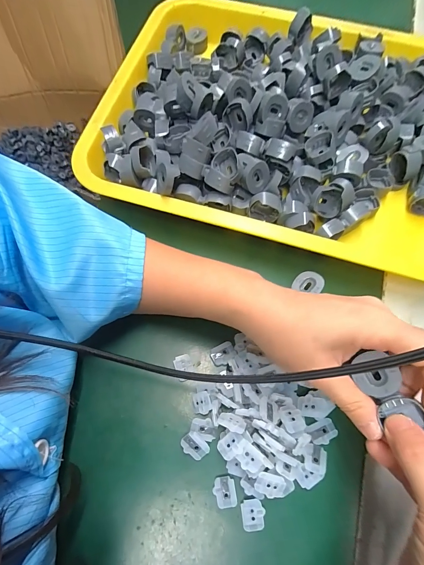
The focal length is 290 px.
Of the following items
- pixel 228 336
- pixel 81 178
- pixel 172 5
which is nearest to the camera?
pixel 228 336

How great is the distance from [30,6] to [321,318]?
111.9 centimetres

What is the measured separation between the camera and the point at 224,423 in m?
0.205

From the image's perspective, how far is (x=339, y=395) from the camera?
0.176 meters

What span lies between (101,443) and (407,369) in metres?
0.226

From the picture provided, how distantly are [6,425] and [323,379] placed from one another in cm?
19.7

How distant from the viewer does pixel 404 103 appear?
36.8 cm

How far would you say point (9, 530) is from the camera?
0.136 metres

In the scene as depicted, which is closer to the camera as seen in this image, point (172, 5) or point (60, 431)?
point (60, 431)

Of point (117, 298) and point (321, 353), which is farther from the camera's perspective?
point (117, 298)

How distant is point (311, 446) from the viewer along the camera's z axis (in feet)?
0.704

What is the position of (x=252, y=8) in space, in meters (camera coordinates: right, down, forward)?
(0.045, -0.303, 0.414)

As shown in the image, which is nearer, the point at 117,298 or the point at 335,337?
the point at 335,337

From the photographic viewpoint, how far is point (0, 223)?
204mm

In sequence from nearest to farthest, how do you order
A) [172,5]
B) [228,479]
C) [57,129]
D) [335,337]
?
[335,337]
[228,479]
[172,5]
[57,129]

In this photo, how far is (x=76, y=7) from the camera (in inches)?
34.98

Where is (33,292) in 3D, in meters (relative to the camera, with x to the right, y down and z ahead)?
(-0.144, 0.013, 0.230)

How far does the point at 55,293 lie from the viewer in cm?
20.0

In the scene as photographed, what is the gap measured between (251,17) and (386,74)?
0.170m

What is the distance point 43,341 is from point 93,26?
104.5 centimetres

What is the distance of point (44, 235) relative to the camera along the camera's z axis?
221 mm

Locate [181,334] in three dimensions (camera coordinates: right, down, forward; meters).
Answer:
(-0.028, 0.054, 0.264)

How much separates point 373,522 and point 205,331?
0.649 feet
